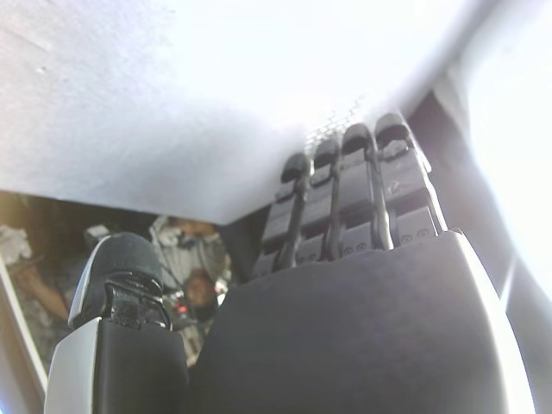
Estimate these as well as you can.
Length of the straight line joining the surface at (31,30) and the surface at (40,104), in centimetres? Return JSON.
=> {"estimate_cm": 6.7}
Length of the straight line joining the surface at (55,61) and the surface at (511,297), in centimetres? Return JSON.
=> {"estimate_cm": 80.0}
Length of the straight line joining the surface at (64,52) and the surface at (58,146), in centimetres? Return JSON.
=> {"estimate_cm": 10.8}
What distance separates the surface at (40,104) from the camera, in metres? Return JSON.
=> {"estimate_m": 0.201}
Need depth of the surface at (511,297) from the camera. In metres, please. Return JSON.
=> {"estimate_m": 0.605}
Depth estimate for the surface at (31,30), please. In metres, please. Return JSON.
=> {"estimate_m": 0.151}
